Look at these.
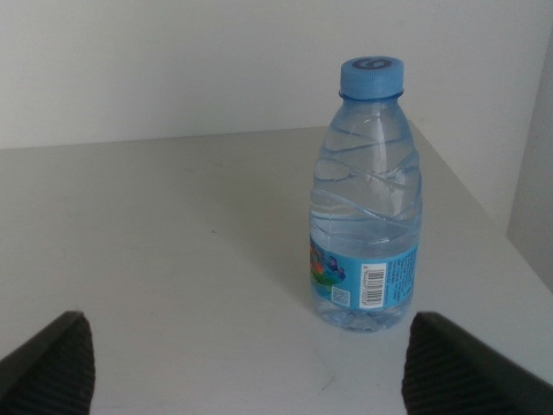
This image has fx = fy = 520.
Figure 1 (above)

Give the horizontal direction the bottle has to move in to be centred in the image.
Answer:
left
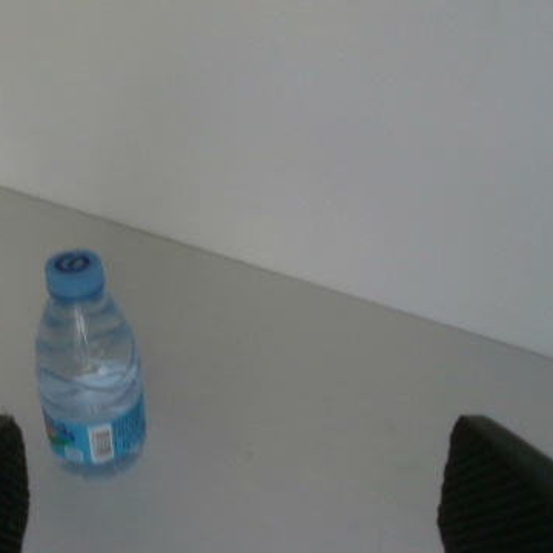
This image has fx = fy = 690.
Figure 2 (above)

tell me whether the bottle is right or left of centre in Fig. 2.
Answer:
left
